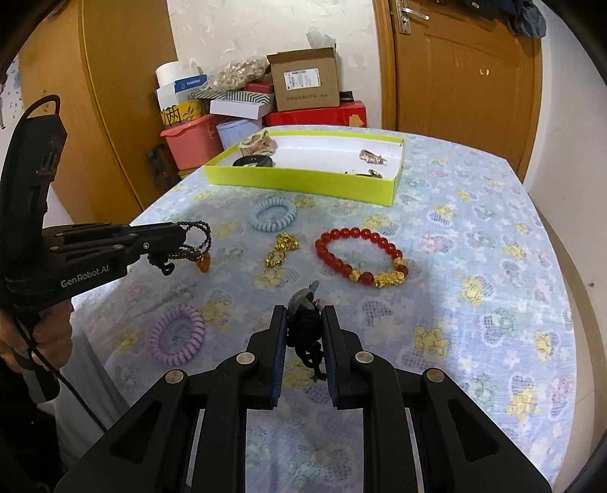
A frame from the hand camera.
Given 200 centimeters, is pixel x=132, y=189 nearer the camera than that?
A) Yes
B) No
A
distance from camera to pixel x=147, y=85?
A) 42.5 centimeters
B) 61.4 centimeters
B
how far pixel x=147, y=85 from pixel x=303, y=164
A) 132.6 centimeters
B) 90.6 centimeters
B
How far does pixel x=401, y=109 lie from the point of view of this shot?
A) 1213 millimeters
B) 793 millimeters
B
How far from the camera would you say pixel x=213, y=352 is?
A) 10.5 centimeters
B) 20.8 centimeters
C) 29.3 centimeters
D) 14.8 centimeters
D
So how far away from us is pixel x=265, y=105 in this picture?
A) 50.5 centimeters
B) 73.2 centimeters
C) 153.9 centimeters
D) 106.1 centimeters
B
